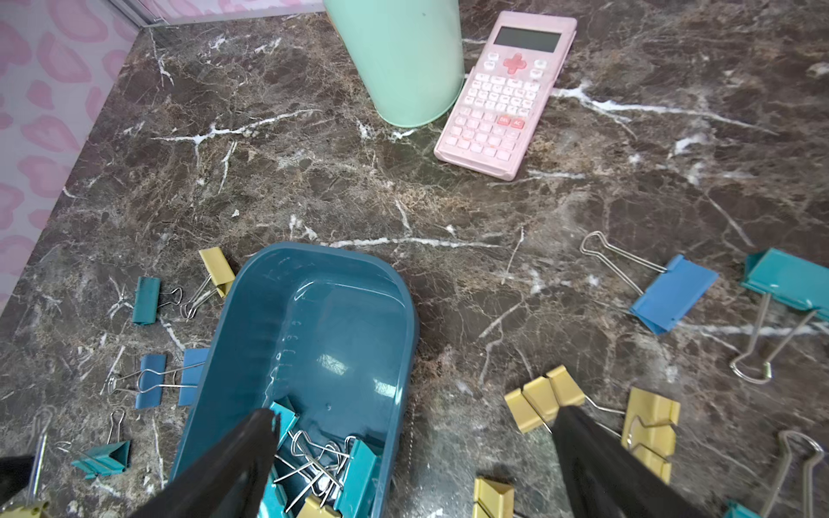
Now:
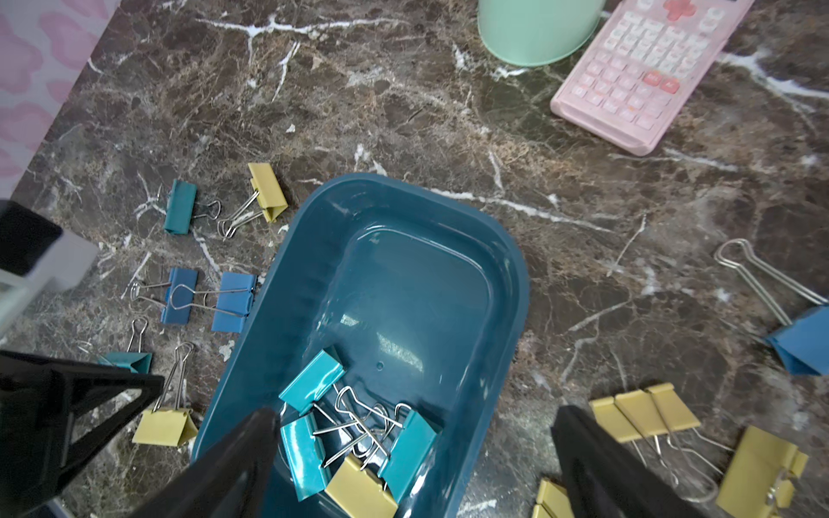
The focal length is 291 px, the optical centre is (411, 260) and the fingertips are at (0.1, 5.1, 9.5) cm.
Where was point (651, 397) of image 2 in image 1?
[549, 381]
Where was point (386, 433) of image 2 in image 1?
[339, 467]
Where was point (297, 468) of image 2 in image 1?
[262, 517]
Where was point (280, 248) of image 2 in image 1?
[221, 321]
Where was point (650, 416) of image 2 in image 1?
[548, 398]
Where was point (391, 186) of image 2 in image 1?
[303, 249]
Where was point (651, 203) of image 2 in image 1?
[526, 216]
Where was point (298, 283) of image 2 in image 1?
[244, 347]
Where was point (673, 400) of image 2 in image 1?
[566, 380]
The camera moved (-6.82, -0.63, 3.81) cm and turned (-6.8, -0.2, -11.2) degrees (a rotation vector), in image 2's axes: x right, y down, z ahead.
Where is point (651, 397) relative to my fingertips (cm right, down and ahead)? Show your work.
Same point in image 1: (549, 381)
Lens distortion: small
With the camera's turn undone = (549, 381) rotated by (6.8, 0.2, 11.2) degrees = (522, 366)
Disparity in x = 522 - 651 = -129 px
Pixels from centre = 522 - 411 = 111 px
Depth = (focal length * move right - pixels from centre * move ahead) / disparity = (291 * (-6.82) - 111 * 3.81) / (-129) = (-1984.62 - 422.91) / (-129) = -2407.53 / (-129) = 18.7 cm
Right of the camera ≈ 15.5 cm
Down from the camera ≈ 8.2 cm
Offset = (right, down, depth) - fingertips = (15.5, 8.2, 18.7) - (0.1, 5.1, 9.5) = (15.4, 3.1, 9.2) cm
Is that point where the fingertips would close? no
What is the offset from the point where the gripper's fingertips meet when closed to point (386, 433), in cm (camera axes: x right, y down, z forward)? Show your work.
Same point in image 1: (339, 467)
Lens distortion: small
With the camera's turn undone = (339, 467) rotated by (6.8, 0.2, 11.2) degrees = (312, 403)
Disparity in x = 312 - 386 = -74 px
Pixels from centre = 312 - 411 = -99 px
Depth = (focal length * move right - pixels from centre * move ahead) / disparity = (291 * (-6.82) - (-99) * 3.81) / (-74) = (-1984.62 - (-377.19)) / (-74) = -1607.43 / (-74) = 21.7 cm
Right of the camera ≈ -1.9 cm
Down from the camera ≈ 12.1 cm
Offset = (right, down, depth) - fingertips = (-1.9, 12.1, 21.7) - (0.1, 5.1, 9.5) = (-2.0, 7.0, 12.2) cm
Is that point where the fingertips would close? no
